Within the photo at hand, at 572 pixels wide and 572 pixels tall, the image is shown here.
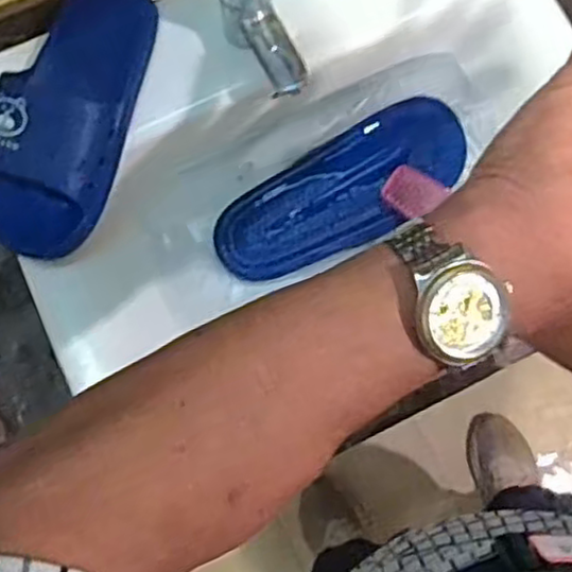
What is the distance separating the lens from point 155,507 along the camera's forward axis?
0.862 feet

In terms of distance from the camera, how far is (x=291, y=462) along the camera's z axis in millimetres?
282

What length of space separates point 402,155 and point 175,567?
0.537 metres

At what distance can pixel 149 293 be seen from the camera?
0.712 meters

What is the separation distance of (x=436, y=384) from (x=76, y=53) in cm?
44.6

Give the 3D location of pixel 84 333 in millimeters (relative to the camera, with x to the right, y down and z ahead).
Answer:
(-175, 41, 676)

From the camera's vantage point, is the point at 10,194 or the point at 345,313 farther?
the point at 10,194

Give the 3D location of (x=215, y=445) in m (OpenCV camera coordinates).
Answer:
(-0.024, 0.055, 0.267)

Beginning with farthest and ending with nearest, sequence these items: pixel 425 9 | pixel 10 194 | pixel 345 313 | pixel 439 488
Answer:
pixel 439 488 → pixel 425 9 → pixel 10 194 → pixel 345 313

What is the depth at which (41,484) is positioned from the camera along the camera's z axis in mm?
256

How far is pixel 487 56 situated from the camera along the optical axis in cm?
72.2

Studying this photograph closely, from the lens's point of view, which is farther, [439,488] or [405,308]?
[439,488]

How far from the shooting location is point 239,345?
0.929 ft

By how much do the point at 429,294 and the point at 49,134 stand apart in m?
0.456

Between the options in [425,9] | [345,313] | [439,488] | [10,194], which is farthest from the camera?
[439,488]

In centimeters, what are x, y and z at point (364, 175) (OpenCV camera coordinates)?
(7.7, -10.8, 72.6)

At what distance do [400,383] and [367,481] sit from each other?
1.124 meters

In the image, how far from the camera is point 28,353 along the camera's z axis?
0.750m

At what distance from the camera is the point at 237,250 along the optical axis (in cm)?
72.5

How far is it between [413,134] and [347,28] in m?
0.121

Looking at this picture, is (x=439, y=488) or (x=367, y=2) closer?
(x=367, y=2)

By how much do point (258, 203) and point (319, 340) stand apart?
465 millimetres

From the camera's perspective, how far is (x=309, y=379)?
280 mm
